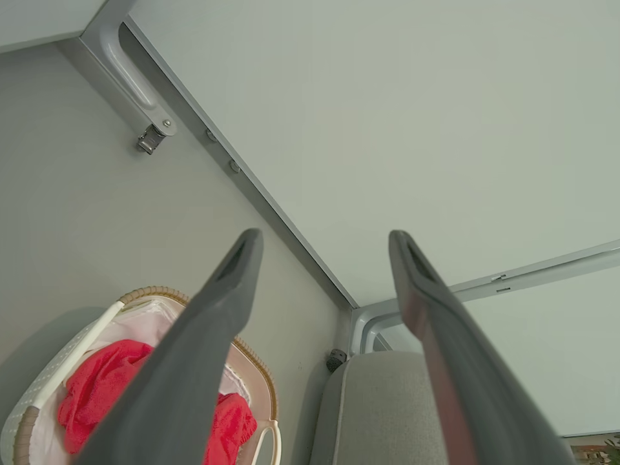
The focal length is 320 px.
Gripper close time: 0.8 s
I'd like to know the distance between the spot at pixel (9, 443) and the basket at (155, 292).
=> Close to 179 mm.
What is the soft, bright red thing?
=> It is a piece of cloth.
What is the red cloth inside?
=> Basket
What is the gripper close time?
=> The gripper close time is 0.8 s.
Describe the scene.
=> Two dark gripper fingers reach into a view of a grey floor and large pale panels with grey metal frames. A lined basket with red cloth in it sits at the lower left. A grey upholstered piece is at the bottom, right of centre.
